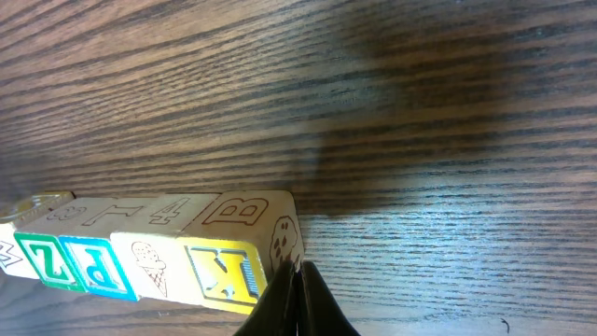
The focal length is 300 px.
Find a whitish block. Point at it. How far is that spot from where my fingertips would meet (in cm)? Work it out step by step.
Where the fingertips would meet: at (295, 277), depth: about 9.5 cm
Whitish block: at (152, 256), depth: about 10.1 cm
Forward = object depth - fingertip depth = 10.1 - 9.5 = 0.6 cm
Right of the fingertips: about -4.8 cm
Down from the fingertips: about -0.5 cm
Total distance = sqrt(forward^2 + right^2 + down^2) = sqrt(0.6^2 + (-4.8)^2 + (-0.5)^2) = 4.9 cm
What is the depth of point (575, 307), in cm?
9.3
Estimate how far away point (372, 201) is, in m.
0.101
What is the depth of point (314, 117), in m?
0.095
